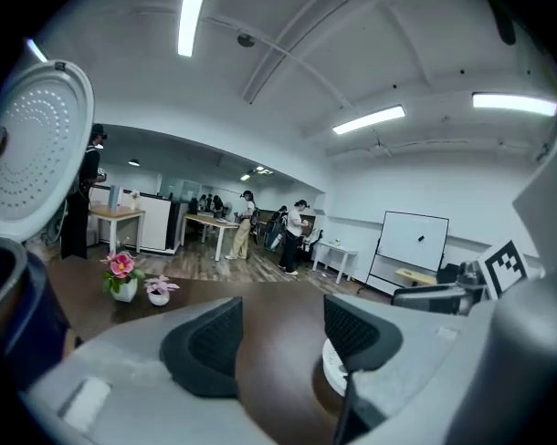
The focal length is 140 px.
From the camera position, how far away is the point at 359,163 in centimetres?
304.4

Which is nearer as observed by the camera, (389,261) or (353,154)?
(389,261)

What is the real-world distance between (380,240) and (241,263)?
2.857m

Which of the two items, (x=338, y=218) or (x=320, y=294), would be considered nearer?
(x=320, y=294)

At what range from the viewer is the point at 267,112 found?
258.1 cm

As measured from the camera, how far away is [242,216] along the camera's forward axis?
2.851 m

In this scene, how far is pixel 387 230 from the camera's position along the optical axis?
7.443 feet

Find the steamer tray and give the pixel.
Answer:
[331, 366]

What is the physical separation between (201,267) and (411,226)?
370.4 cm

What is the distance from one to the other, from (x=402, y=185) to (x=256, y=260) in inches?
139.42

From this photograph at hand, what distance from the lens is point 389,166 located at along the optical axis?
2.399 m

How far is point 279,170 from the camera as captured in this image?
2958mm

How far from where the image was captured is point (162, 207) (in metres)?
1.935

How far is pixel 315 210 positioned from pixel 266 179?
2.283 metres

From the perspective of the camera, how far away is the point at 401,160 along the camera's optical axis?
2179mm

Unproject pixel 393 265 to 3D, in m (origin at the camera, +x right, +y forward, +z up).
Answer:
(2.217, 2.118, -0.825)

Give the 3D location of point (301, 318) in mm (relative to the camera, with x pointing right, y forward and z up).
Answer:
(77, 401, -325)

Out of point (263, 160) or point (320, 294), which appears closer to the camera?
point (320, 294)
